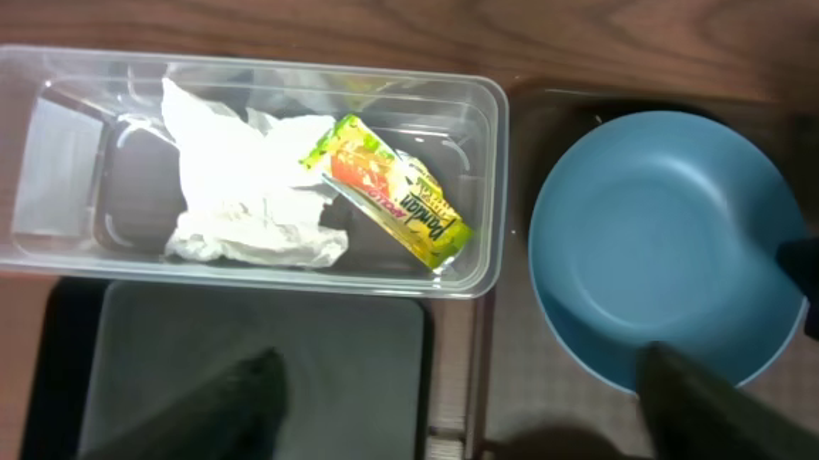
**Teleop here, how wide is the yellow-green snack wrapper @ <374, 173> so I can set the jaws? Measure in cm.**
about 5.5 centimetres

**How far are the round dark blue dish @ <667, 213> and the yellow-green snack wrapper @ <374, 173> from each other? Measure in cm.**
about 23.6 centimetres

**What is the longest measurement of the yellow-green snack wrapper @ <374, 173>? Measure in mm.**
about 131 millimetres

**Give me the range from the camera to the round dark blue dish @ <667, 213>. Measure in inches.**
about 14.6 inches

